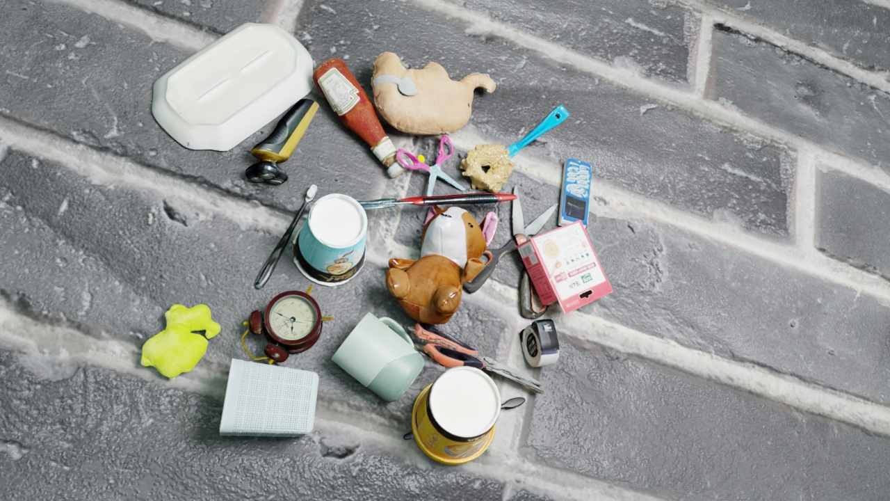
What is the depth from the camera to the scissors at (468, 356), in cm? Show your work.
Edges: (412, 326), (537, 393)
Real size across the line of sight ≈ 20.4 cm
Apparent size = √((537 - 412)² + (393 - 326)²) = 142 px
Focal length ≈ 640 px
Depth = focal length · real size / apparent size = 640 · 20.4 / 142 = 91.9 cm
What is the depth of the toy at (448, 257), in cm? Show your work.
Edges: (492, 211), (418, 322)
Real size across the line of sight ≈ 19.4 cm
Apparent size = √((492 - 418)² + (322 - 211)²) = 133 px
Depth = focal length · real size / apparent size = 640 · 19.4 / 133 = 93.4 cm
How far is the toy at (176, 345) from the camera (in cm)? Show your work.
Edges: (205, 305), (158, 371)
Real size across the line of sight ≈ 10.8 cm
Apparent size = √((205 - 158)² + (371 - 305)²) = 81 px
Depth = focal length · real size / apparent size = 640 · 10.8 / 81 = 85.3 cm
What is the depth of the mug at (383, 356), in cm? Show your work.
Edges: (351, 331), (414, 380)
Real size across the line of sight ≈ 11.2 cm
Apparent size = √((414 - 351)² + (380 - 331)²) = 80 px
Depth = focal length · real size / apparent size = 640 · 11.2 / 80 = 89.6 cm
